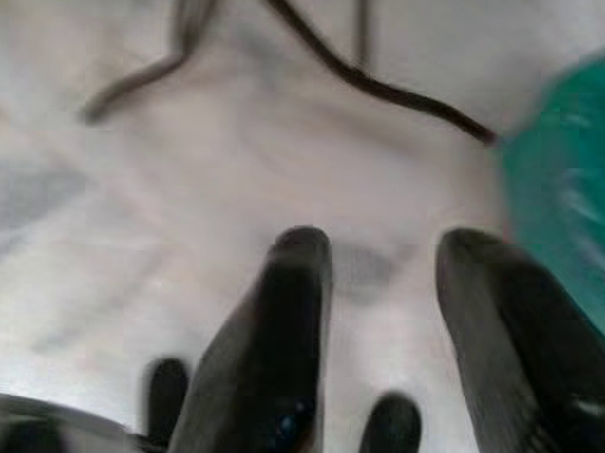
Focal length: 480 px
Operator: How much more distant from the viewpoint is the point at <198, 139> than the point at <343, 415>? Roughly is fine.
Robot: 0.15 meters farther.
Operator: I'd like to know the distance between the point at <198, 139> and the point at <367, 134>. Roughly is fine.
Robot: Approximately 0.28 meters.
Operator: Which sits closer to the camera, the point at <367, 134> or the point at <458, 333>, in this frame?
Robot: The point at <458, 333> is closer.
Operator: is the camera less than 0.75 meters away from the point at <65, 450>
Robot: Yes
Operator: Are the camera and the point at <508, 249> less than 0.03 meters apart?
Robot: No
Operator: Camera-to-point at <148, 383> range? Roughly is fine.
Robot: About 0.67 meters.
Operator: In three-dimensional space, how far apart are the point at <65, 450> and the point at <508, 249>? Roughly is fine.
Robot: Approximately 0.34 meters.
